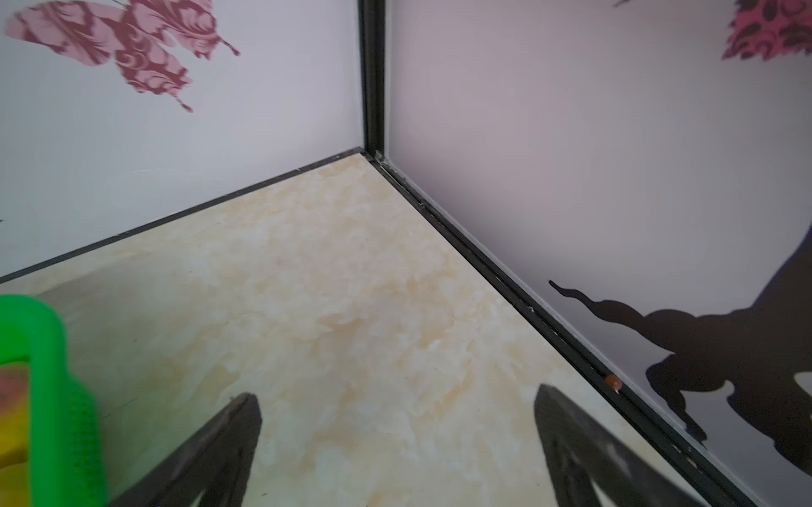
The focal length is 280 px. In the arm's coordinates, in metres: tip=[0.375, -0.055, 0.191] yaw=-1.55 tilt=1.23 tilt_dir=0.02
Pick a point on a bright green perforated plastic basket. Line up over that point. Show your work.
Bright green perforated plastic basket: pixel (66, 481)
Where the gripper would land: (396, 481)
Gap right in the image ≈ -0.203 m
Gap up in the image ≈ -0.009 m
Image right, in the arm's axes = (cos(yaw), sin(yaw)) = (cos(-1.55), sin(-1.55)) = (0.021, -1.000)
Image up, in the arm's axes = (-sin(yaw), cos(yaw)) = (1.000, 0.021)
Move = gap right × image right + gap up × image up = -0.203 × (0.021, -1.000) + (-0.009) × (1.000, 0.021) = (-0.013, 0.203) m
Goal = tip + move = (0.375, -0.055) + (-0.013, 0.203) = (0.362, 0.148) m
Length of the move = √((-0.013)² + 0.203²) = 0.203 m
Lined up before moving (within 0.02 m)? 0.203 ≥ 0.02, so no
